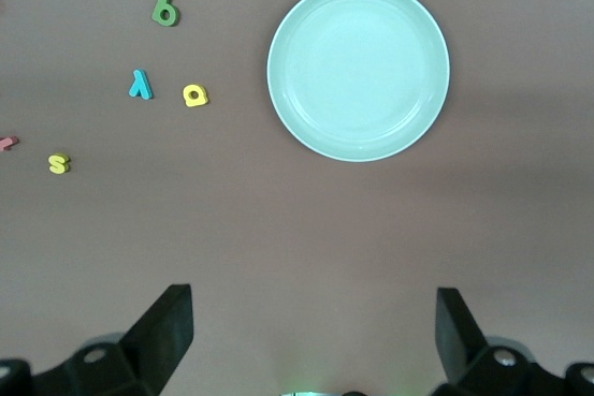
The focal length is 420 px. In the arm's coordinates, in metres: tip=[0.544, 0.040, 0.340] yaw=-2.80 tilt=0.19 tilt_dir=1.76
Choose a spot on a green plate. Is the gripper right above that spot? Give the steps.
Green plate: at (357, 72)
Going straight down, the gripper lands at: (340, 109)
Gap right in the picture ≈ 0.020 m
Gap up in the picture ≈ 0.044 m
Picture right, in the arm's axes = (cos(yaw), sin(yaw)) = (cos(-2.80), sin(-2.80)) = (-0.942, -0.335)
Picture up, in the arm's axes = (-sin(yaw), cos(yaw)) = (0.335, -0.942)
Move = gap right * picture right + gap up * picture up = 0.020 * (-0.942, -0.335) + 0.044 * (0.335, -0.942) = (-0.004, -0.048) m
New position = tip + move = (0.544, 0.040) + (-0.004, -0.048) = (0.540, -0.008) m
Distance to move = sqrt((-0.004)^2 + (-0.048)^2) = 0.048 m
Lined up (within 0.02 m)? 0.048 >= 0.02, so no
